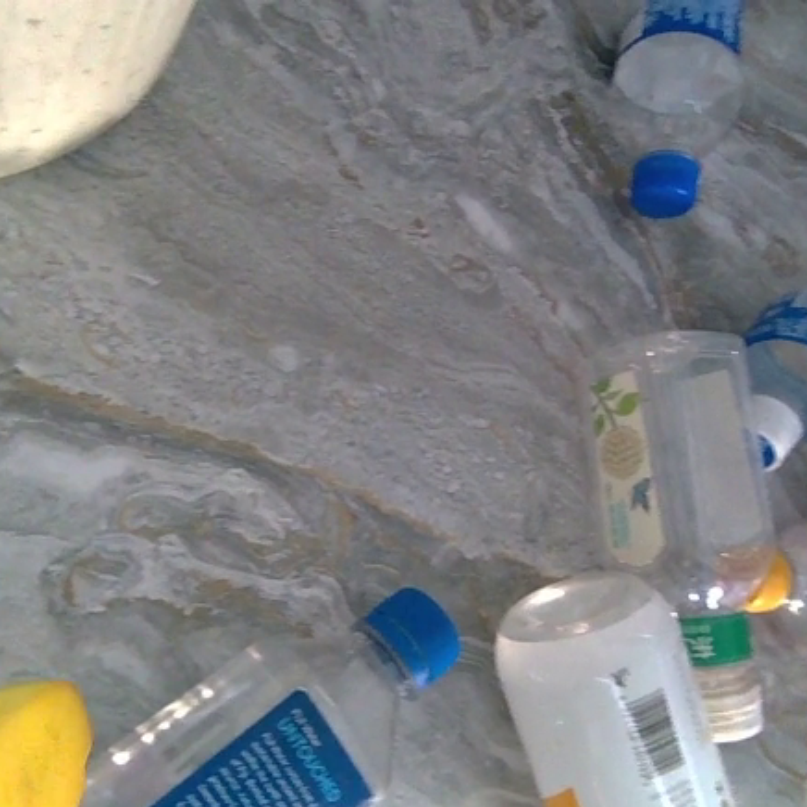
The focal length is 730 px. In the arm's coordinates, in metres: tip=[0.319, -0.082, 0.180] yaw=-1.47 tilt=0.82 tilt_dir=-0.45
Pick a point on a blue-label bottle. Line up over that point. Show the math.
Blue-label bottle: at (234, 780)
Spot straight below the gripper: (198, 652)
Gap right in the picture ~ 0.000 m
Gap up in the picture ~ -0.028 m
Picture right, in the arm's axes = (cos(yaw), sin(yaw)) = (cos(-1.47), sin(-1.47)) = (0.101, -0.995)
Picture up, in the arm's axes = (-sin(yaw), cos(yaw)) = (0.995, 0.101)
Move = gap right * picture right + gap up * picture up = 0.000 * (0.101, -0.995) + (-0.028) * (0.995, 0.101) = (-0.028, -0.003) m
Target = tip + move = (0.319, -0.082) + (-0.028, -0.003) = (0.291, -0.085) m
Length of the move = sqrt((-0.028)**2 + (-0.003)**2) = 0.028 m
Lined up to begin with (within 0.02 m)? 0.028 >= 0.02, so no
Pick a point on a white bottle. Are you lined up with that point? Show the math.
White bottle: at (632, 743)
Spot straight below the gripper: (198, 652)
Gap right in the picture ~ 0.124 m
Gap up in the picture ~ -0.029 m
Picture right, in the arm's axes = (cos(yaw), sin(yaw)) = (cos(-1.47), sin(-1.47)) = (0.101, -0.995)
Picture up, in the arm's axes = (-sin(yaw), cos(yaw)) = (0.995, 0.101)
Move = gap right * picture right + gap up * picture up = 0.124 * (0.101, -0.995) + (-0.029) * (0.995, 0.101) = (-0.016, -0.126) m
Target = tip + move = (0.319, -0.082) + (-0.016, -0.126) = (0.303, -0.208) m
Length of the move = sqrt((-0.016)**2 + (-0.126)**2) = 0.127 m
Lined up (within 0.02 m)? 0.127 >= 0.02, so no
